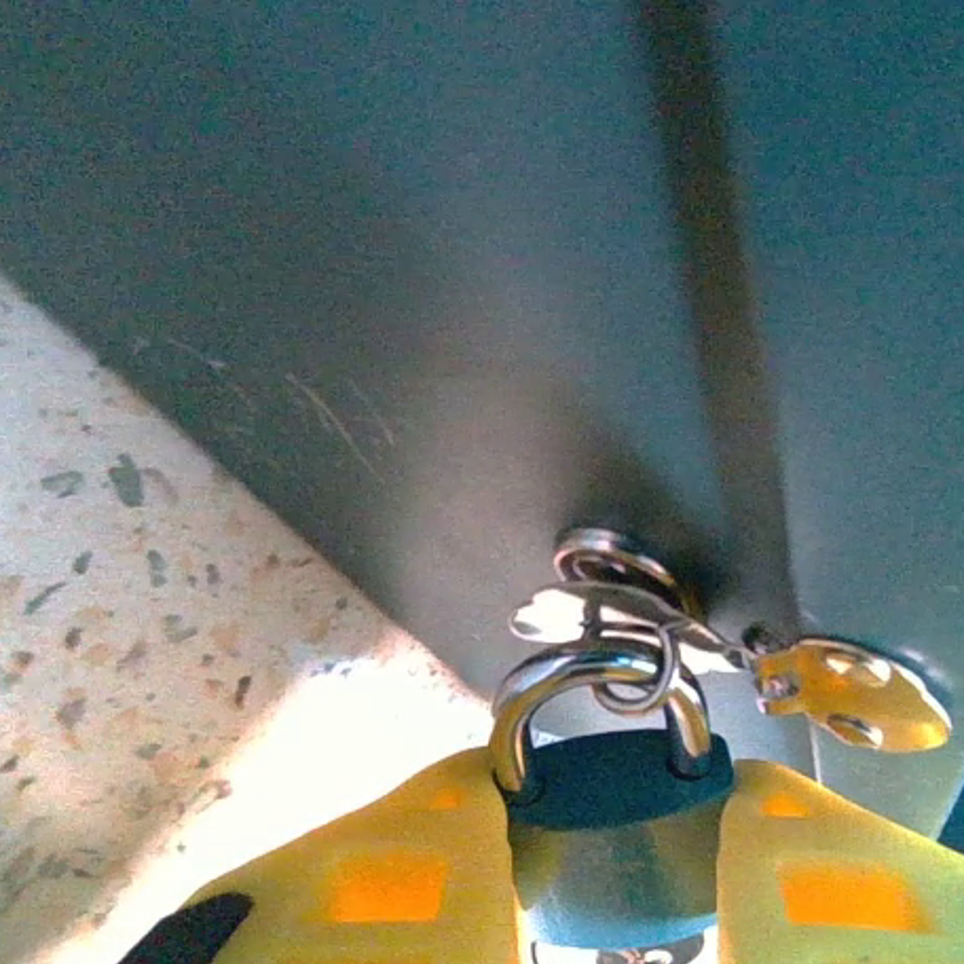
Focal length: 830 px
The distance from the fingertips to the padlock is 1.7 centimetres.
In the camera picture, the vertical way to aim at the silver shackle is up.
